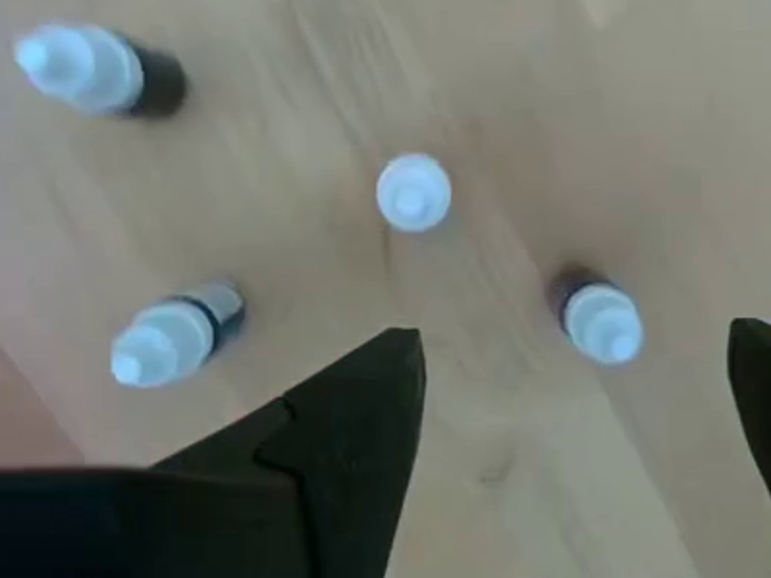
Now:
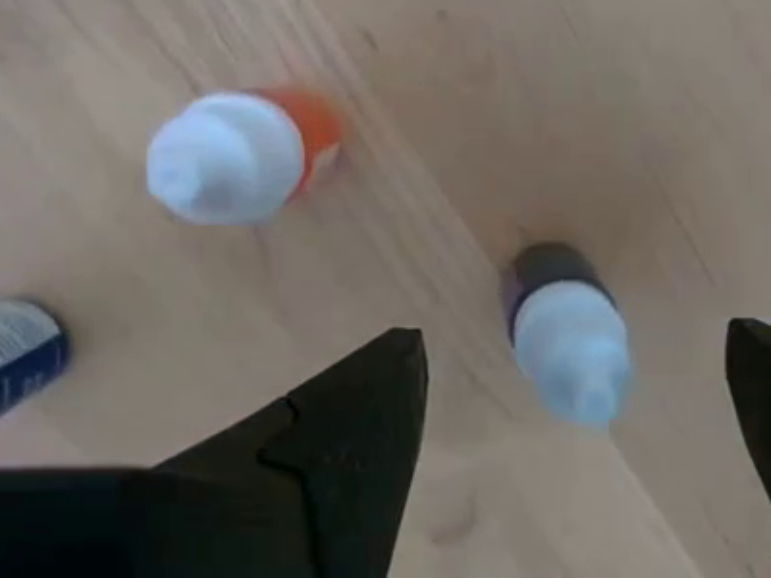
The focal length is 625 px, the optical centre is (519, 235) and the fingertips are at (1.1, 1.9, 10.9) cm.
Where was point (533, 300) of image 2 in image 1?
[575, 299]
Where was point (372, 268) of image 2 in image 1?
[460, 274]
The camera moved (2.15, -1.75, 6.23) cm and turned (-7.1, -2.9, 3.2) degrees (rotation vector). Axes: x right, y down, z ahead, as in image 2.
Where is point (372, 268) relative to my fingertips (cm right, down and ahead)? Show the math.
Same point in image 1: (460, 274)
Lens distortion: small
Without the rotation = (460, 274) rotated by (7.1, 2.9, -3.2) degrees = (492, 199)
Parallax in x = 492 - 372 = 120 px
Pixels from centre = 492 - 519 = -27 px
Depth = (focal length × move right - pixels from centre × move ahead) / parallax = (625 × 2.15 - (-27) × 6.23) / 120 = (1343.75 - (-168.21)) / 120 = 1511.96 / 120 = 12.6 cm
Right of the camera = (x - centre x) × depth / focal length = (372 - 519) × 12.6 / 625 = -3.0 cm
Down from the camera = (y - centre y) × depth / focal length = (268 - 235) × 12.6 / 625 = 0.7 cm
From the fingertips = (right, down, depth) - fingertips = (-3.0, 0.7, 12.6) - (1.1, 1.9, 10.9) = (-4.1, -1.2, 1.7) cm
Between the fingers? no
